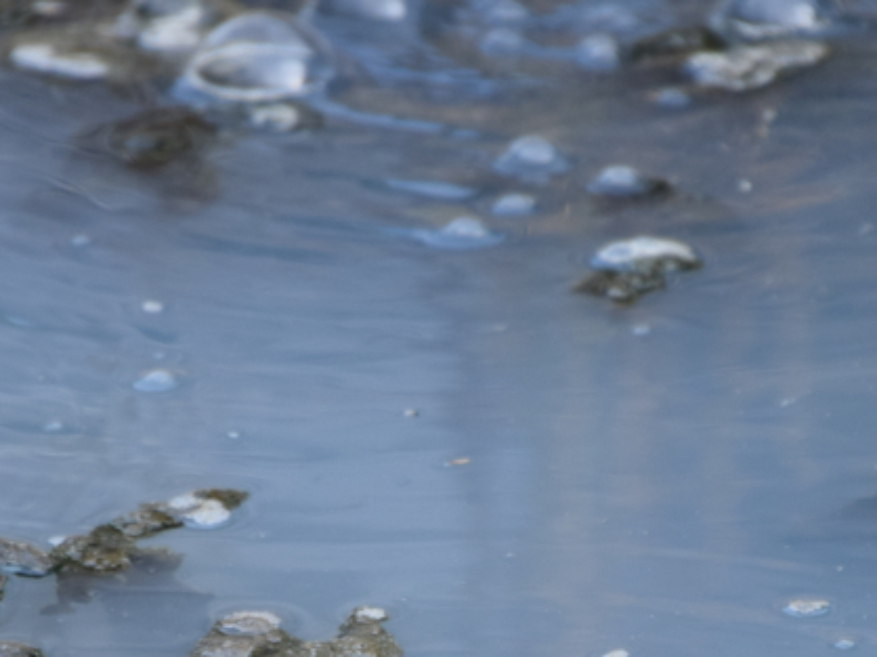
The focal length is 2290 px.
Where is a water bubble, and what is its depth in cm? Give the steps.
Pixel: (257, 61)
Edges: (183, 70), (328, 55)
Size in pixels = sqrt((328 - 183)^2 + (70 - 55)^2) = 146 px
Actual size ≈ 6.6 cm
Distance from the camera = focal length * actual size / size in pixels = 2290 * 6.6 / 146 = 103.5 cm
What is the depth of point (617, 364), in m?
0.873
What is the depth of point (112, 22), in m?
1.063
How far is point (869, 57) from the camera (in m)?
1.025
